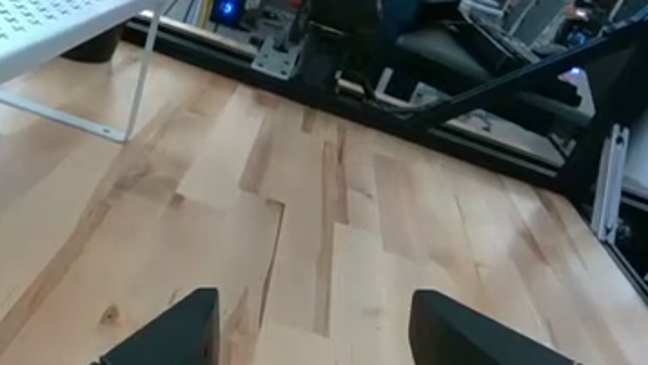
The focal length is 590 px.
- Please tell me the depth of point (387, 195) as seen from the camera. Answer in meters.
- Around 0.578m.
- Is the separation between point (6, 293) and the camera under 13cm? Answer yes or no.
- No.
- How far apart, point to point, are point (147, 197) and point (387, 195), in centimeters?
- Around 24.8cm.
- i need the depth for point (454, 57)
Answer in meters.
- Around 1.069m.
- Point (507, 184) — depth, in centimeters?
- Around 75.4cm.
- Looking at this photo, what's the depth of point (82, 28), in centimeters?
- Around 30.9cm.
